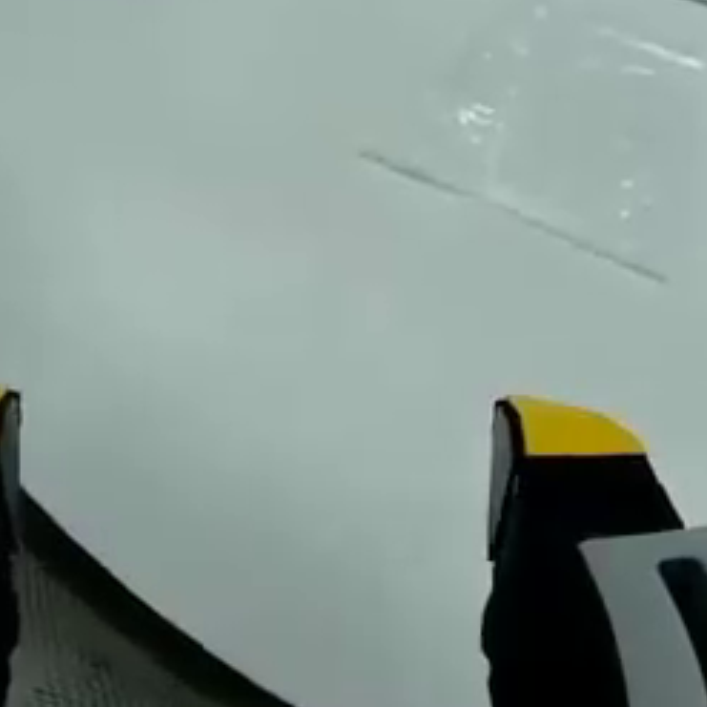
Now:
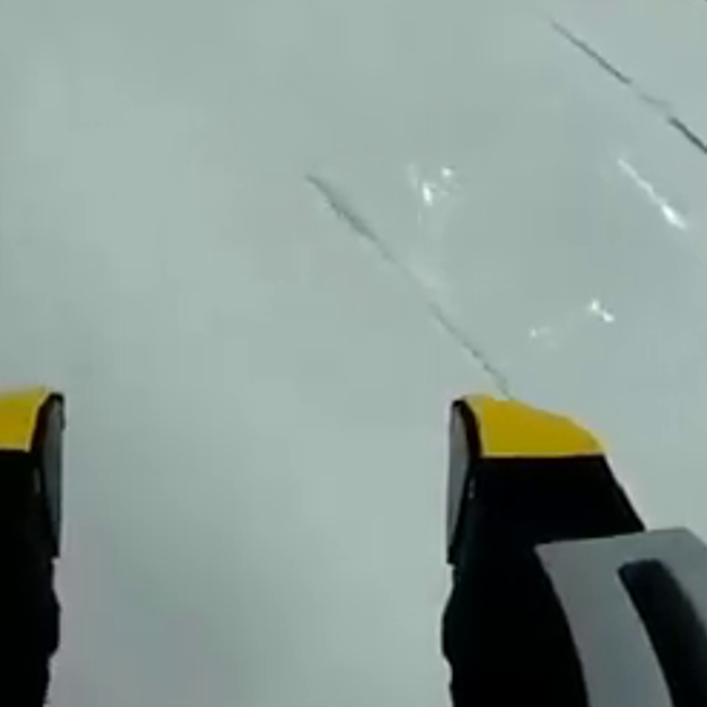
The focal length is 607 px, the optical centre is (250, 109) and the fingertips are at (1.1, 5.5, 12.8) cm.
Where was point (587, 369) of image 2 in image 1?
[670, 218]
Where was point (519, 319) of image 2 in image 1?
[601, 202]
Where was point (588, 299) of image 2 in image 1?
[644, 159]
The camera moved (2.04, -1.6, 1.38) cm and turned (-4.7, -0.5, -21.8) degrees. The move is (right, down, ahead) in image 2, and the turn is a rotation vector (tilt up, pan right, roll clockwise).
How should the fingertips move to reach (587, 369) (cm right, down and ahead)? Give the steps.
Same point in image 1: (670, 218)
Lens distortion: large, but it mostly cancels out here
Corrected for the turn = (670, 218) rotated by (4.7, 0.5, 21.8) degrees = (608, 315)
Disparity in y = 315 - 369 = -54 px
Pixels from centre = 315 - 109 = 206 px
Depth = (focal length * move down - pixels from centre * move ahead) / disparity = (607 * (-1.6) - 206 * 1.38) / (-54) = (-971.2 - 284.28) / (-54) = -1255.48 / (-54) = 23.2 cm
Right of the camera ≈ 15.7 cm
Down from the camera ≈ 12.0 cm
Offset = (right, down, depth) - fingertips = (15.7, 12.0, 23.2) - (1.1, 5.5, 12.8) = (14.6, 6.5, 10.4) cm
Would closing now pinch that exact spot? no
